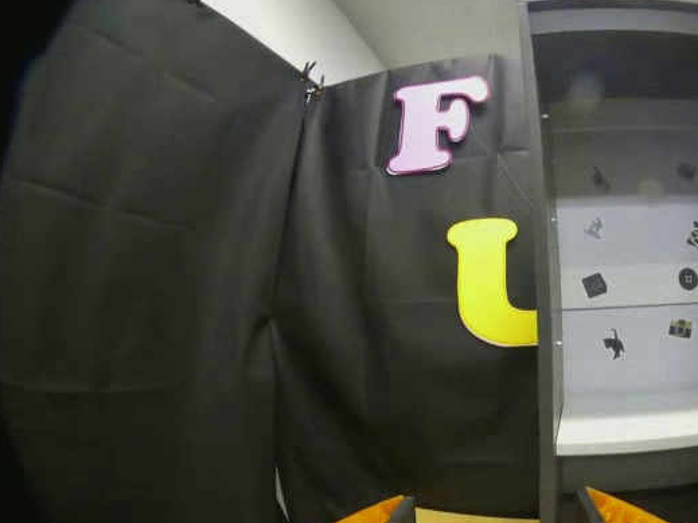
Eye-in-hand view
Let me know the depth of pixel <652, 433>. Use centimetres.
That's 34.0 cm.
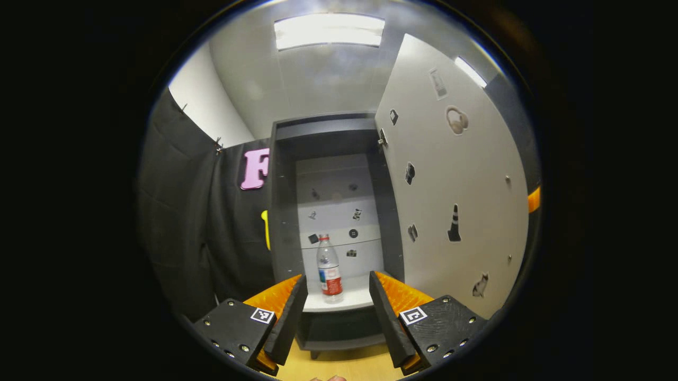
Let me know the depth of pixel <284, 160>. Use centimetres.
That's 60.7 cm.
